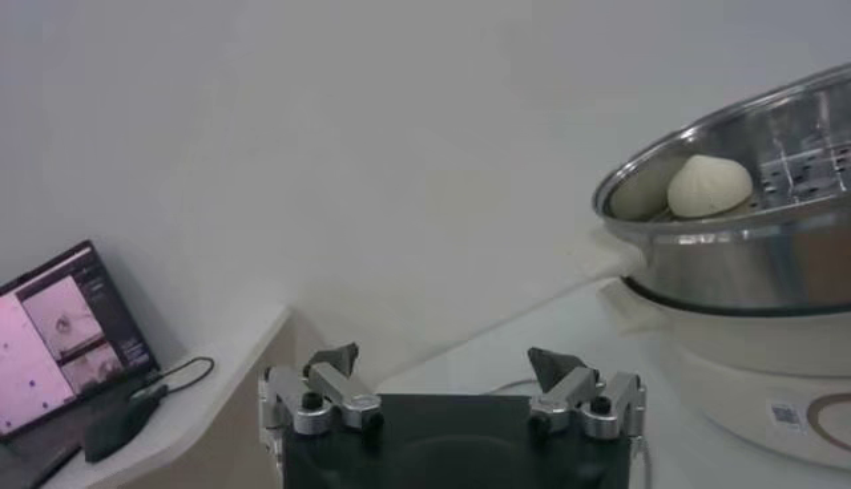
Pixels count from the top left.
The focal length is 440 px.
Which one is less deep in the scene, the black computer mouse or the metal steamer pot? metal steamer pot
